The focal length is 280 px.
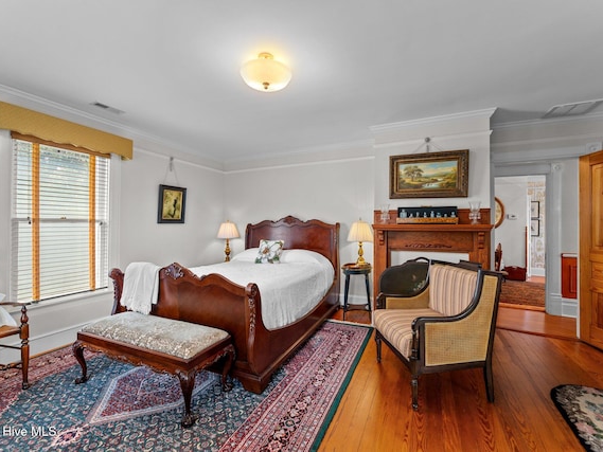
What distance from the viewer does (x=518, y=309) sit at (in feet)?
14.5

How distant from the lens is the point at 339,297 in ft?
14.9

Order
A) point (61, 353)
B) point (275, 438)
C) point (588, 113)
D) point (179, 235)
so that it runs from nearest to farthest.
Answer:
point (275, 438) < point (61, 353) < point (588, 113) < point (179, 235)

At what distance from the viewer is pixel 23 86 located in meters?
2.69

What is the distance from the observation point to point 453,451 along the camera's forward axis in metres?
1.64

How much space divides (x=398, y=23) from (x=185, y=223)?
4059 mm

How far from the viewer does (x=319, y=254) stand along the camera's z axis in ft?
14.3

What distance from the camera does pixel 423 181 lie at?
11.7 feet

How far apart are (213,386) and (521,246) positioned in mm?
7831

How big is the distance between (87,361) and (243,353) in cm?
167

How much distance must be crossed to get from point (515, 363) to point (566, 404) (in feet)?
2.13

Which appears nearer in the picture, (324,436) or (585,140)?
(324,436)

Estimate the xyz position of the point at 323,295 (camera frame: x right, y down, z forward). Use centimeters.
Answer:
(29, 92, 374)

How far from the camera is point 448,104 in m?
3.13

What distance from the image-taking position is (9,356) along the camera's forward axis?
2.72 m

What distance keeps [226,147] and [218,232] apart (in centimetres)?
152

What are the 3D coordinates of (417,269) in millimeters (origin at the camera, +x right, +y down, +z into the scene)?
(1308, 491, 3216)

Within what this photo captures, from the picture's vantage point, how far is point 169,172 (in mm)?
4414

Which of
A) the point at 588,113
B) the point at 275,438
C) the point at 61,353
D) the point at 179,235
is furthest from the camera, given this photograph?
the point at 179,235

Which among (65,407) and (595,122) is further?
(595,122)

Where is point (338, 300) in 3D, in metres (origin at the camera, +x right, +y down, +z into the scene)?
(0.59, 1.17, 4.48)

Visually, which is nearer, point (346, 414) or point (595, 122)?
point (346, 414)

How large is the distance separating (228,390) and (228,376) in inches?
4.5
